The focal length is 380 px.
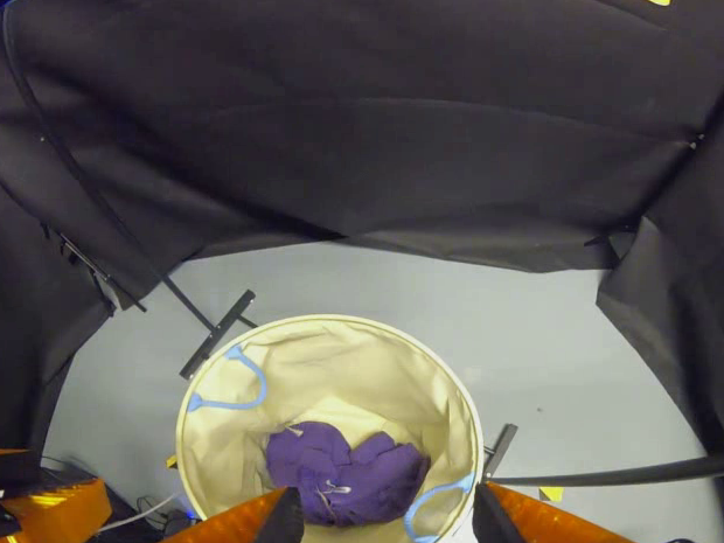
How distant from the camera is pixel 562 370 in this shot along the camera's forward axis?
90.0 cm

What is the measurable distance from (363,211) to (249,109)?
0.407m

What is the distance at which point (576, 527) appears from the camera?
0.081m

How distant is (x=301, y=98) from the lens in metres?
0.646

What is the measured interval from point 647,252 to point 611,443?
66.5cm

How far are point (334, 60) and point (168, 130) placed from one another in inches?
14.88

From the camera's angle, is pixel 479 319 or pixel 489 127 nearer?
pixel 489 127

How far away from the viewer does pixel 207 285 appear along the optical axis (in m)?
1.092

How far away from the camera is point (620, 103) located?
0.590m

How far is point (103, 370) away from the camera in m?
0.974

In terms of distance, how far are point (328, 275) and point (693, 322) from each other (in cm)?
113.6

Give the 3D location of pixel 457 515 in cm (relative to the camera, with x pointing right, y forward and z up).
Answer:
(8.8, 26.9, -25.4)

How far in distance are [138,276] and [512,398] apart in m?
1.194

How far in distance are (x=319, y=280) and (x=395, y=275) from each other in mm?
220

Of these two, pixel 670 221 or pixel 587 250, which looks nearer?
pixel 670 221

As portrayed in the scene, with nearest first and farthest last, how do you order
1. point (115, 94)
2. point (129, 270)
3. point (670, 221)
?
1. point (115, 94)
2. point (670, 221)
3. point (129, 270)

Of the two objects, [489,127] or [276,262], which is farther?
[276,262]

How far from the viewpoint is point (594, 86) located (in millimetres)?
570

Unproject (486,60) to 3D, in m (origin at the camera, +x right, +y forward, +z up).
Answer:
(0.215, 0.559, 0.454)

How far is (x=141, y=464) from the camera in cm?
78.4

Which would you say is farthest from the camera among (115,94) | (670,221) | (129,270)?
(129,270)

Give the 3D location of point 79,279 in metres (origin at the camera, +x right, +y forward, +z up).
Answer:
(-0.929, 0.979, 0.017)

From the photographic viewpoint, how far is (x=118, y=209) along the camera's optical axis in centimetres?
84.4
